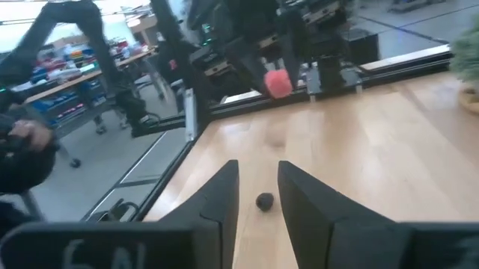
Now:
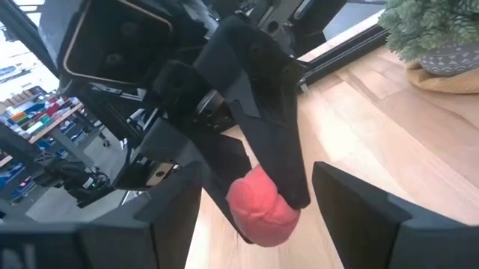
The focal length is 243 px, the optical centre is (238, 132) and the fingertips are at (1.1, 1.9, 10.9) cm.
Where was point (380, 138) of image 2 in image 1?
[419, 137]
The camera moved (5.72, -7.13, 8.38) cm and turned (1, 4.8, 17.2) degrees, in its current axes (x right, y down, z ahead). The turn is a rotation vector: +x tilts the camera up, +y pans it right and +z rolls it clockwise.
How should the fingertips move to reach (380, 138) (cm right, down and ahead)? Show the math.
Match in image 1: (419, 137)
Lens distortion: small
Corrected for the turn = (419, 137) rotated by (-1, -4.8, -17.2) degrees = (384, 93)
Parallax in y = 93 - 138 = -45 px
Pixels from centre = 93 - 132 = -39 px
Depth = (focal length × move down - pixels from centre × move ahead) / parallax = (243 × (-7.13) - (-39) × 8.38) / (-45) = (-1732.59 - (-326.82)) / (-45) = -1405.77 / (-45) = 31.2 cm
Right of the camera ≈ 18.5 cm
Down from the camera ≈ 0.8 cm
From the fingertips = (right, down, depth) - fingertips = (18.5, 0.8, 31.2) - (1.1, 1.9, 10.9) = (17.4, -1.1, 20.3) cm
Between the fingers? no
